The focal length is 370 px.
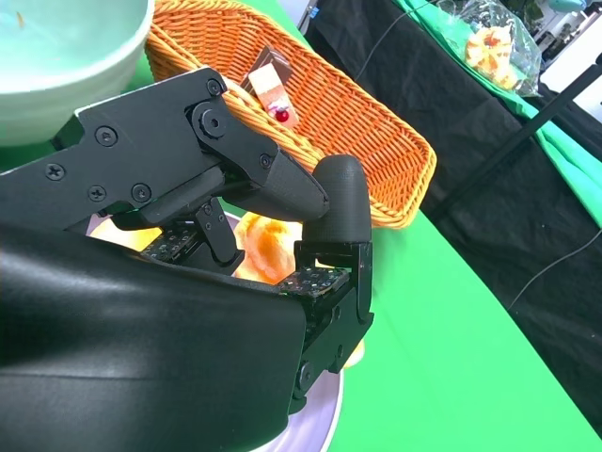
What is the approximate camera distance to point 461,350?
34.8 centimetres

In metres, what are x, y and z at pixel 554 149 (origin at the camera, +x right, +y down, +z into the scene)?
(0.486, -0.147, 0.703)

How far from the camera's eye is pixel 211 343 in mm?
76

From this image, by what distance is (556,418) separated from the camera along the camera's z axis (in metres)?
0.349

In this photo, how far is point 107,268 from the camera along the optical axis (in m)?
0.066

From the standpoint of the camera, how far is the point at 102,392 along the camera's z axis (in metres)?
0.061

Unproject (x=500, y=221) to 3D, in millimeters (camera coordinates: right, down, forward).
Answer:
(421, -7, 778)

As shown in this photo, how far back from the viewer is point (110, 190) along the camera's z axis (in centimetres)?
7.7

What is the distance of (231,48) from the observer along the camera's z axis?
0.419 metres

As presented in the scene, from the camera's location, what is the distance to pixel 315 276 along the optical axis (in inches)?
5.24

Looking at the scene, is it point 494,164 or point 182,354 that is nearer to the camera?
point 182,354

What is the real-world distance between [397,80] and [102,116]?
0.978 m

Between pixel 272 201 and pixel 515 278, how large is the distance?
0.795 m

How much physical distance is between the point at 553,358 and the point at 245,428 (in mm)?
824

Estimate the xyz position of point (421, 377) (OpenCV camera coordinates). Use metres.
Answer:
(0.098, 0.126, 0.302)

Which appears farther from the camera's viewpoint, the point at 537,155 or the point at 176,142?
the point at 537,155

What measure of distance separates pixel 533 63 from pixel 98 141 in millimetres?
1053

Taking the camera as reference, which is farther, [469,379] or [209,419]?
[469,379]

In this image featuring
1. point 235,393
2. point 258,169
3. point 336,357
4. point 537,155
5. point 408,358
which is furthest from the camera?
point 537,155

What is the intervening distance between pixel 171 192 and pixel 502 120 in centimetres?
84.0

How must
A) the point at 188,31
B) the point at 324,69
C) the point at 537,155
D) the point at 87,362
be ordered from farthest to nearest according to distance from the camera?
1. the point at 537,155
2. the point at 324,69
3. the point at 188,31
4. the point at 87,362

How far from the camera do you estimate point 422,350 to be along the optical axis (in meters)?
0.322
